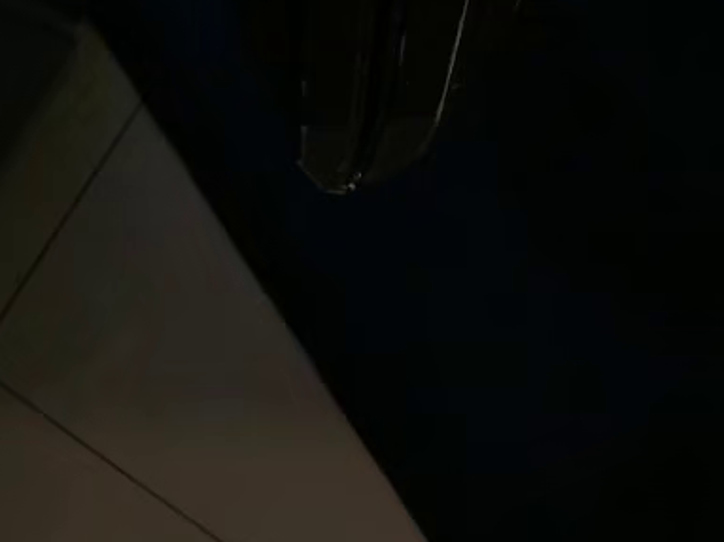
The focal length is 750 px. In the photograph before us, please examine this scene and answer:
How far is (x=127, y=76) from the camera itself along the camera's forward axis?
733 millimetres

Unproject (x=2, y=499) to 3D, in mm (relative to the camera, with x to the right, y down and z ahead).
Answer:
(-400, 256, 798)

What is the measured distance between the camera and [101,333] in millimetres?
782

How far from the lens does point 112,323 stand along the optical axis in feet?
2.562

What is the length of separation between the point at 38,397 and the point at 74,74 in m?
0.349

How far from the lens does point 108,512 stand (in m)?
0.800

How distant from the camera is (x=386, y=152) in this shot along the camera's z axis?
8.9 centimetres

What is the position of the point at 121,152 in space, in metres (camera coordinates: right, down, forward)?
(-0.246, -0.122, 0.751)

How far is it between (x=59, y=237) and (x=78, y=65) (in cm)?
17.9

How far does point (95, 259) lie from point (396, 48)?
2.477ft

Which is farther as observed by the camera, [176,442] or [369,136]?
[176,442]

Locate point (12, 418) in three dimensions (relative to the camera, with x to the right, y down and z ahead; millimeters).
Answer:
(-385, 163, 790)

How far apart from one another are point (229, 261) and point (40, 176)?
0.219 meters

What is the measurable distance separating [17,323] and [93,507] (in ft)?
0.718

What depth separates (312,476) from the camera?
79.9 centimetres

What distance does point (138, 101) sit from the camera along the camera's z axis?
2.423ft

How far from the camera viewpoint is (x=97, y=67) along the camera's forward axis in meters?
0.734

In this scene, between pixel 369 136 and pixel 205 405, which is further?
pixel 205 405

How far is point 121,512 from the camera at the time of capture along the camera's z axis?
0.800 meters

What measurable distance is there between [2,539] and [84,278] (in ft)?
1.031

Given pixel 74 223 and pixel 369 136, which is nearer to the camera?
pixel 369 136
